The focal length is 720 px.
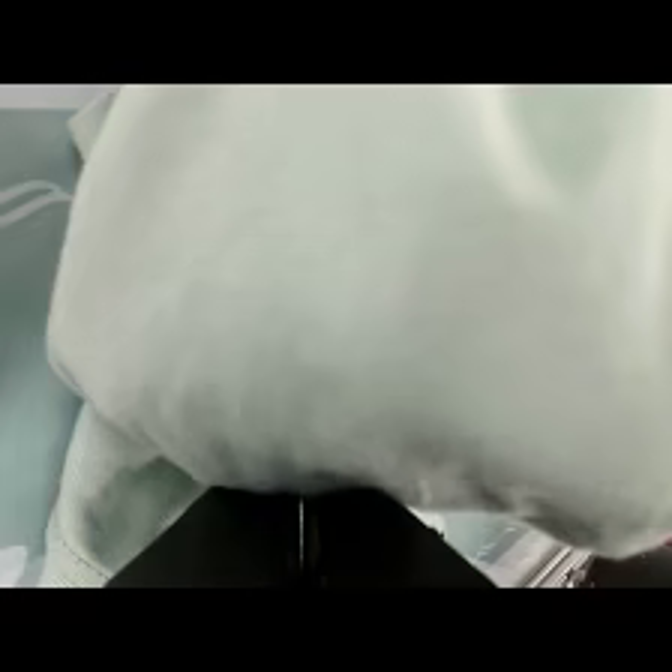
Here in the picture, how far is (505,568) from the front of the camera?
47.2 centimetres

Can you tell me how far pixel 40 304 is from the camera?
0.540 ft

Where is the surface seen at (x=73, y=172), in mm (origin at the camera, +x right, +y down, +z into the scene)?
(-54, -39, 161)

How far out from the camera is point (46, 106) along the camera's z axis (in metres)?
0.152

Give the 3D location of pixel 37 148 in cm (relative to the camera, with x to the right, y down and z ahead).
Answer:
(-5.9, -4.3, 15.3)

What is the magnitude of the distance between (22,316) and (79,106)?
0.048 meters

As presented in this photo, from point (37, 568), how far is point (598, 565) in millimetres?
540

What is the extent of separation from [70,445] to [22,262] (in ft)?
0.164

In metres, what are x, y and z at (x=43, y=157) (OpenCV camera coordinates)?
(-0.058, -0.041, 0.155)

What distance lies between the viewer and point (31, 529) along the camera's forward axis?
0.593ft

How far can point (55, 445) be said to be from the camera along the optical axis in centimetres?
17.9

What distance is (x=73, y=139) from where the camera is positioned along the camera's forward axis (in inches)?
6.25

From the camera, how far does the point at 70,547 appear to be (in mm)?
185

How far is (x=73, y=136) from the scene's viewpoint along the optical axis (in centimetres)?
15.8

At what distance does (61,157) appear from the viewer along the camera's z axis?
0.158 meters

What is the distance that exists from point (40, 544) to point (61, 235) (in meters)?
0.080
